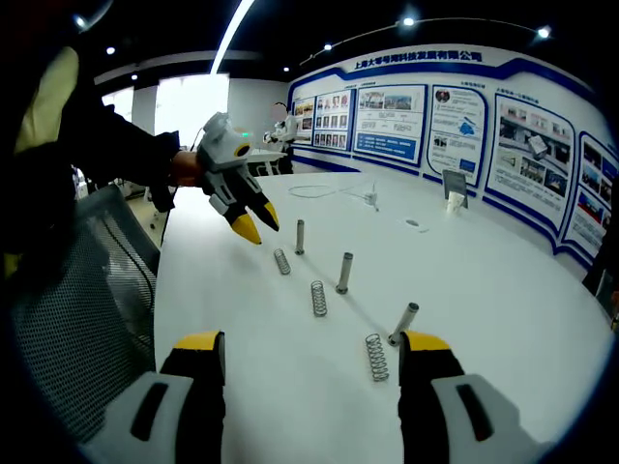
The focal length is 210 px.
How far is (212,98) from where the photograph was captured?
3.301 meters

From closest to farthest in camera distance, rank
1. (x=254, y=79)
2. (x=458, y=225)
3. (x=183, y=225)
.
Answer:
(x=183, y=225) → (x=458, y=225) → (x=254, y=79)

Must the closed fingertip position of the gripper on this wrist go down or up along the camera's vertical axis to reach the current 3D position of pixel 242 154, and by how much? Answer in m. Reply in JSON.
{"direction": "up", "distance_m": 0.186}

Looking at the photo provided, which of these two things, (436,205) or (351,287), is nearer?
(351,287)

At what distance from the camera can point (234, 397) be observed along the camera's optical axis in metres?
0.126

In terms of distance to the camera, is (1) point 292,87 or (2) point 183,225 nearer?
(2) point 183,225

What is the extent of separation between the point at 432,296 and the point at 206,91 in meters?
5.086

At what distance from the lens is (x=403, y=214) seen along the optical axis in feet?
1.928

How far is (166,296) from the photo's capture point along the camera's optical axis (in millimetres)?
218

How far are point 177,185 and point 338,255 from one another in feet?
1.007

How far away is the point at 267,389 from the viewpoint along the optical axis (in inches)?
5.53

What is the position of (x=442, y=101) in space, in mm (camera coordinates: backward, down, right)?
(-1476, -1489, 1396)

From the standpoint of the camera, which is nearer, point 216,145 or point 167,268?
point 216,145

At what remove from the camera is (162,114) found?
286.2cm

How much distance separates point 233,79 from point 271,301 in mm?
5130

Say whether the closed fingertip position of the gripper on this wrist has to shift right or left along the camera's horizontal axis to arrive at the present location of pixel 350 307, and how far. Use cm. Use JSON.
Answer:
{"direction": "right", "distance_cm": 4.3}

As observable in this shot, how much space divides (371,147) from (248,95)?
129.64 inches

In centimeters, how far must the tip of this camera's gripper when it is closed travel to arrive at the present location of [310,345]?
7.9

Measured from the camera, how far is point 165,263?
0.918ft

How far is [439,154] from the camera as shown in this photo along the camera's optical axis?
5.794ft

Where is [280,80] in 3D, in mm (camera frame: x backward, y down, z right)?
(-3855, -3903, -802)

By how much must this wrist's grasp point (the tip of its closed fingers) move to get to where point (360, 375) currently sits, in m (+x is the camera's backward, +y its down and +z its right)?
(-0.033, 0.067, 0.041)

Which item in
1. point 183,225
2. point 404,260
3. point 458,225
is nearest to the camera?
point 404,260

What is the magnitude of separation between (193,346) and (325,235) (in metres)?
0.356

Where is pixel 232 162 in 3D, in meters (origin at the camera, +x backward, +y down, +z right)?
(-0.275, -0.115, -0.120)

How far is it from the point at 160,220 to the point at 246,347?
109.83 inches

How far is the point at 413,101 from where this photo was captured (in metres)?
1.776
